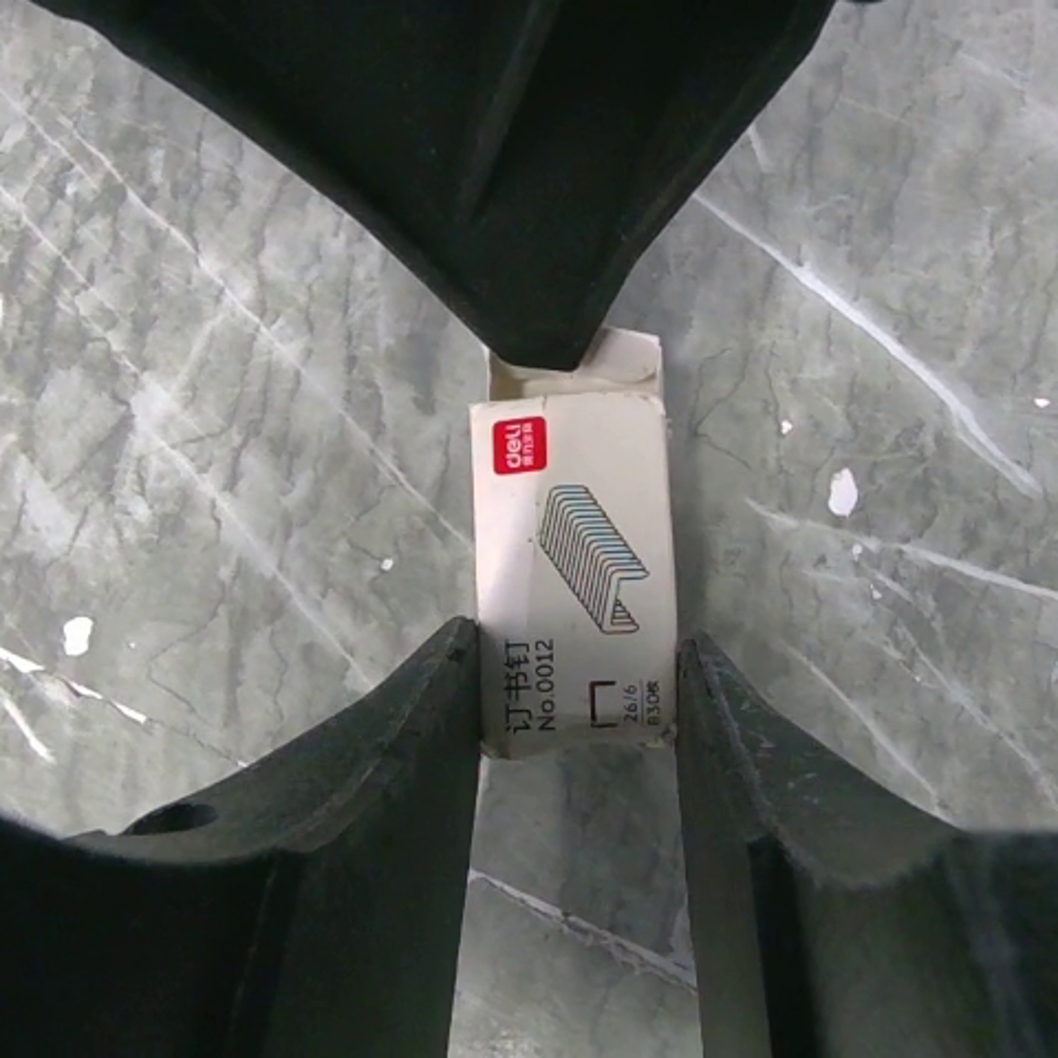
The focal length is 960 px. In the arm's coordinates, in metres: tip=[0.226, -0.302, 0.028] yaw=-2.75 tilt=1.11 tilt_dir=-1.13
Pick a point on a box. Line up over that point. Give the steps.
Box: at (569, 490)
Spot straight below the gripper: (584, 646)
Offset right in the picture: about -0.001 m
Offset up in the picture: about 0.022 m
Picture right, in the arm's axes = (cos(yaw), sin(yaw)) = (cos(-2.75), sin(-2.75)) = (-0.924, -0.382)
Picture up, in the arm's axes = (-sin(yaw), cos(yaw)) = (0.382, -0.924)
Move = offset right * picture right + offset up * picture up = -0.001 * (-0.924, -0.382) + 0.022 * (0.382, -0.924) = (0.009, -0.020) m
New position = tip + move = (0.226, -0.302) + (0.009, -0.020) = (0.235, -0.322) m
Distance to move = sqrt(0.009^2 + (-0.020)^2) = 0.022 m
Lined up already (within 0.02 m)? 0.022 >= 0.02, so no
